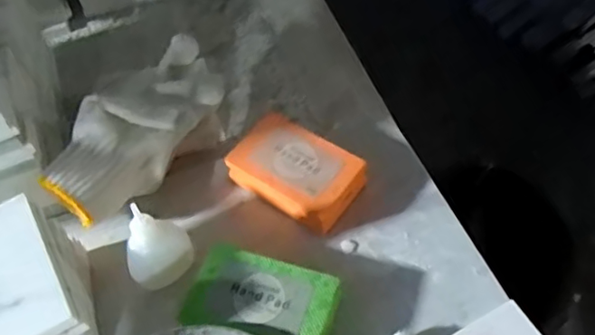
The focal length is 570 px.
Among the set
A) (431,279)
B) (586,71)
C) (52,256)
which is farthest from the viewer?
(586,71)

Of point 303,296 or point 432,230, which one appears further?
point 432,230

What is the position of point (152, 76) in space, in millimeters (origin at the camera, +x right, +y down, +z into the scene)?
(-120, -75, 474)

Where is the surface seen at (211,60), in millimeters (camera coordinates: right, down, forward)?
(-83, -103, 548)

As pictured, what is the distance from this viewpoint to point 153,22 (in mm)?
573

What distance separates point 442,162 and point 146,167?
131.9 cm

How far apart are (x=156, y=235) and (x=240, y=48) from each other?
24.5 centimetres

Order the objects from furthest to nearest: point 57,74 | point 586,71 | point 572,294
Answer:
point 586,71, point 572,294, point 57,74

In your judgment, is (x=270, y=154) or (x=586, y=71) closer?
(x=270, y=154)

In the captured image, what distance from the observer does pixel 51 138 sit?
45.6 centimetres

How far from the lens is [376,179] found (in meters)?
0.444

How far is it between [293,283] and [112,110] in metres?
0.186

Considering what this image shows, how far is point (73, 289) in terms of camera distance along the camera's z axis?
0.353 m

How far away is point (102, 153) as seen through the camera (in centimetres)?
41.9

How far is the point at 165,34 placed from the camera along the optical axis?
1.833 feet

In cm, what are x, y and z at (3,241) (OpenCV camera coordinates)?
(-17.9, 4.5, 34.8)

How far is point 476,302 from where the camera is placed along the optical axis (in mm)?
385

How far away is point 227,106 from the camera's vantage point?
1.675ft

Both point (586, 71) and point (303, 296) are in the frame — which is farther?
point (586, 71)

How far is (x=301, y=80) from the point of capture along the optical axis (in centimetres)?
53.0

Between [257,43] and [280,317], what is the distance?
0.929 ft

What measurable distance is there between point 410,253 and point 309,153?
0.340 feet

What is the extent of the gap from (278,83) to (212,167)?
0.102m
